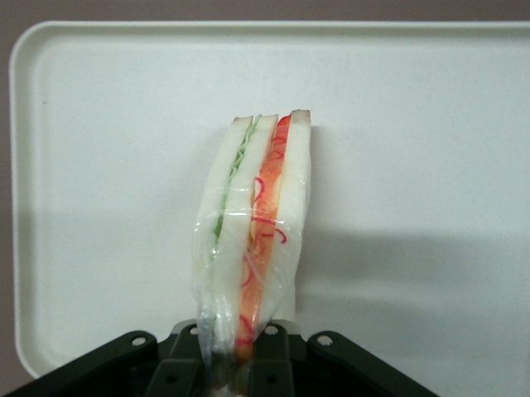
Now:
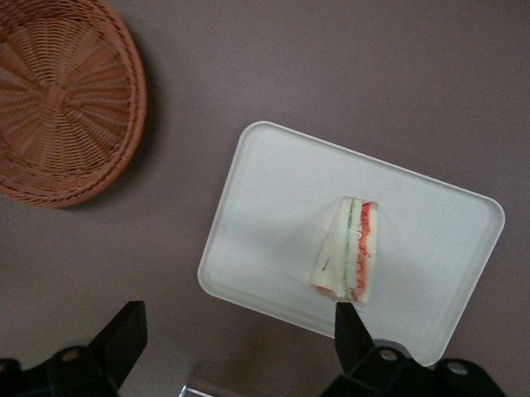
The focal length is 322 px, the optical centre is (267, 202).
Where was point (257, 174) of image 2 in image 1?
[72, 131]
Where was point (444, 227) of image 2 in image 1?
[468, 125]
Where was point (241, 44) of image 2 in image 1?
out of view
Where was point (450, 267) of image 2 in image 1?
[510, 210]
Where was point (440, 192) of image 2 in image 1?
[435, 53]
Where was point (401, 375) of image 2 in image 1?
on the gripper
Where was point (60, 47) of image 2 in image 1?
out of view
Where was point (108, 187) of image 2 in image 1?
out of view
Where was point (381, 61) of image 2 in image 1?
out of view
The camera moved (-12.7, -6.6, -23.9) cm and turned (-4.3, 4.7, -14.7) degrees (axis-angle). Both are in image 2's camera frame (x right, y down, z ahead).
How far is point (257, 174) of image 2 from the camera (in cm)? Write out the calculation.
Same point in image 1: (72, 131)
Lens distortion: small
Without the rotation = (72, 131) rotated by (4.3, -4.7, 14.7) degrees = (59, 46)
Parallax in x = 59 − 257 = -198 px
Pixels from centre = 59 − 267 = -208 px
Depth = (focal length × move right − pixels from centre × move ahead) / parallax = (322 × (-12.7) − (-208) × (-23.9)) / (-198) = (-4089.4 − 4971.2) / (-198) = -9060.6 / (-198) = 45.8 cm
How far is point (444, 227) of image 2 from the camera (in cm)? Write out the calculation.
Same point in image 1: (468, 125)
Lens distortion: small
Without the rotation = (468, 125) rotated by (4.3, -4.7, 14.7) degrees = (451, 153)
Parallax in y = 153 − 227 = -74 px
Pixels from centre = 153 − 202 = -49 px
Depth = (focal length × move down − pixels from centre × move ahead) / parallax = (322 × (-6.6) − (-49) × (-23.9)) / (-74) = (-2125.2 − 1171.1) / (-74) = -3296.3 / (-74) = 44.5 cm
